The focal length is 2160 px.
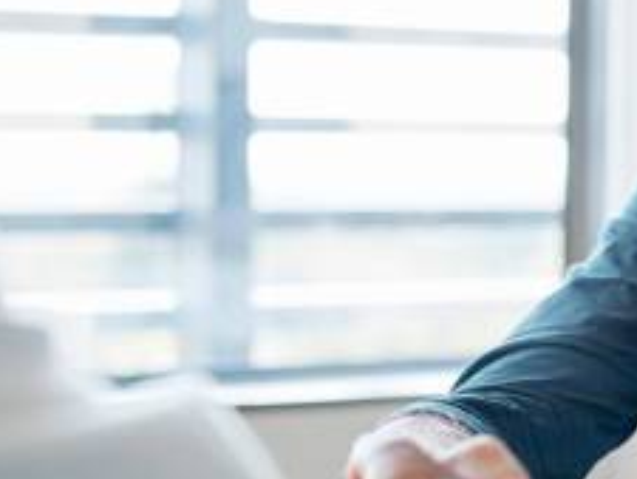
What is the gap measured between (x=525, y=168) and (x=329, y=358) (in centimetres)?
60

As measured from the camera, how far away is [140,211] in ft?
13.1

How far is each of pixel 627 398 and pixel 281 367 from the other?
6.56 ft

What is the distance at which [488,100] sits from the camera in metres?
4.35

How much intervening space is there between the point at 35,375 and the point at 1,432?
29 millimetres

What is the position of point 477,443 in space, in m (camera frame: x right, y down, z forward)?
(0.09, 0.11, 1.19)

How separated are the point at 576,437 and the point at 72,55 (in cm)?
203

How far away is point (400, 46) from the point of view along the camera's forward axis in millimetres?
4245

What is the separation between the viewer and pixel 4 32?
12.7 feet

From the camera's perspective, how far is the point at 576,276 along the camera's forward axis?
222 cm

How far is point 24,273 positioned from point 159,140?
1.18 feet

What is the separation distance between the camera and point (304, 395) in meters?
3.92

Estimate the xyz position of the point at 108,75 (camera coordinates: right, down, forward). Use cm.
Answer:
(-38, -30, 395)

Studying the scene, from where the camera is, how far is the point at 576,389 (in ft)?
6.85

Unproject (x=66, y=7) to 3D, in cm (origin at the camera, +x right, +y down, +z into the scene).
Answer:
(-45, -41, 391)

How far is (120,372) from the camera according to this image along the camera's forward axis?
12.8 feet

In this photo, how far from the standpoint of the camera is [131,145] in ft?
13.0

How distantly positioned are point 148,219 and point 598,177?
95 cm
